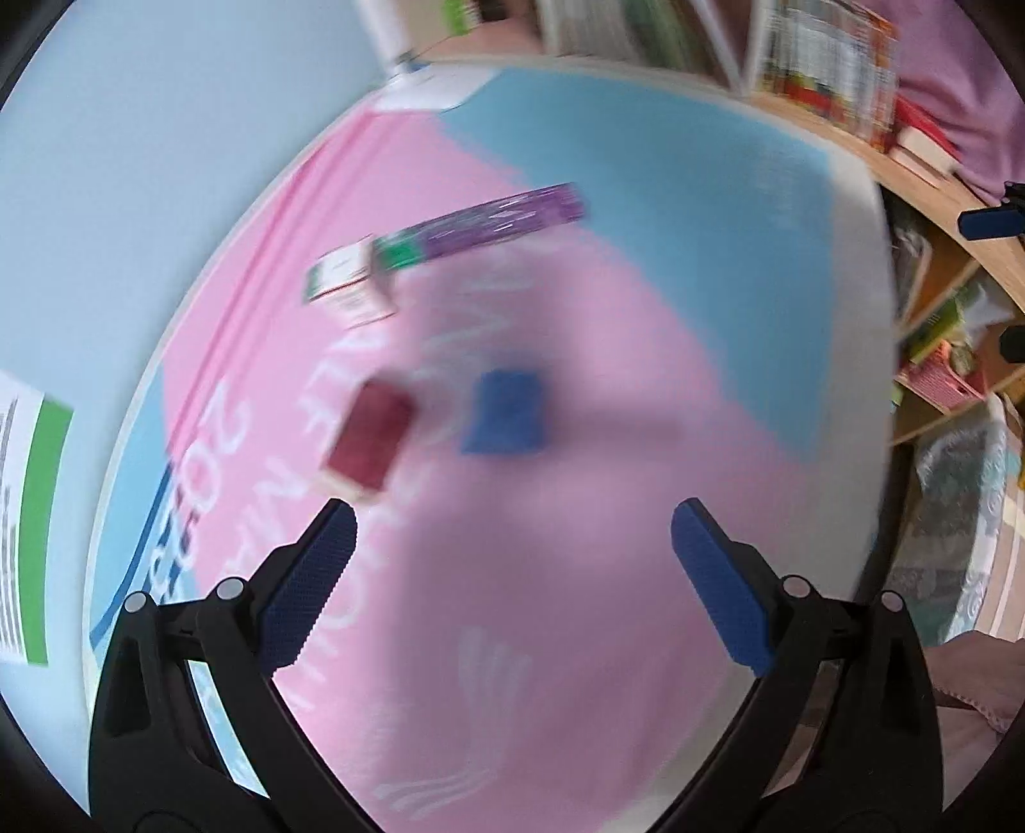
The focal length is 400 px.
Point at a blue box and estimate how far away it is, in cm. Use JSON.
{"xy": [507, 414], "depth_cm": 18.8}
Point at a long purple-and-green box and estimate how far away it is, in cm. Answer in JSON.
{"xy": [481, 225], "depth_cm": 25.3}
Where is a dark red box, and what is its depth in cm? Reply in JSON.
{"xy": [369, 439], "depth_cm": 18.8}
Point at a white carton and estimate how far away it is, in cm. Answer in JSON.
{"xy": [350, 286], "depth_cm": 20.7}
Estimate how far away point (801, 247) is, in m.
0.217
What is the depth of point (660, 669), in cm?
15.2
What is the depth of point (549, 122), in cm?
30.0
